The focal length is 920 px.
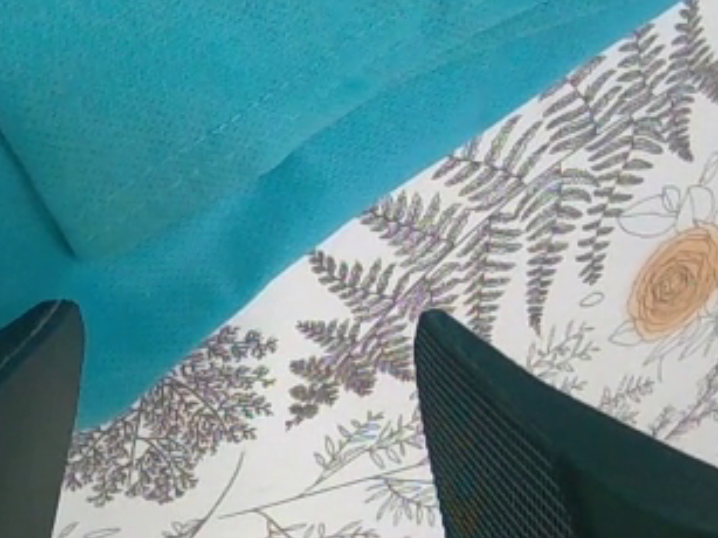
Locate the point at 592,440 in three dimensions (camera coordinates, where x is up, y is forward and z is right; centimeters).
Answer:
(-1.7, 9.3, 2.2)

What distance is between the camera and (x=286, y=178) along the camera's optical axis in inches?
7.48

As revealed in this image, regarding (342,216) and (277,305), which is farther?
(277,305)

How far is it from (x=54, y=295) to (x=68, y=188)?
0.026 m

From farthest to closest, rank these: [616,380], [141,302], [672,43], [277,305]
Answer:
1. [616,380]
2. [672,43]
3. [277,305]
4. [141,302]

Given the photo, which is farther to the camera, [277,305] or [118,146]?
[277,305]

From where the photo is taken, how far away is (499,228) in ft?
0.826

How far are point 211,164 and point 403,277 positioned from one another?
0.287 feet

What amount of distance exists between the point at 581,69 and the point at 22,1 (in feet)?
0.498

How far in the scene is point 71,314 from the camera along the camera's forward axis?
0.142 m

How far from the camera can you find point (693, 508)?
0.074 m

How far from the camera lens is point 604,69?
24.3 centimetres

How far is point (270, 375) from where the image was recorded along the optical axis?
0.236m

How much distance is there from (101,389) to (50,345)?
56 millimetres

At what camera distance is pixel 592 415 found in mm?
102

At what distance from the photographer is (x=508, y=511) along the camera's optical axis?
0.317ft

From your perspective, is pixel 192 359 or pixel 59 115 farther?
pixel 192 359

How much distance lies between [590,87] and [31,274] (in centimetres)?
15.2

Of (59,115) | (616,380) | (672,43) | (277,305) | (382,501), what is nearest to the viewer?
(59,115)

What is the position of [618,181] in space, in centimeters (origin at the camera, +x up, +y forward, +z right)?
(2.5, 26.8, 7.2)

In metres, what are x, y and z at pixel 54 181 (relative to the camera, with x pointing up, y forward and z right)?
(0.015, 0.152, -0.052)

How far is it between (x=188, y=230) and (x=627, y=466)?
0.114 m

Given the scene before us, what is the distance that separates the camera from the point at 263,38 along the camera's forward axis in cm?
16.0
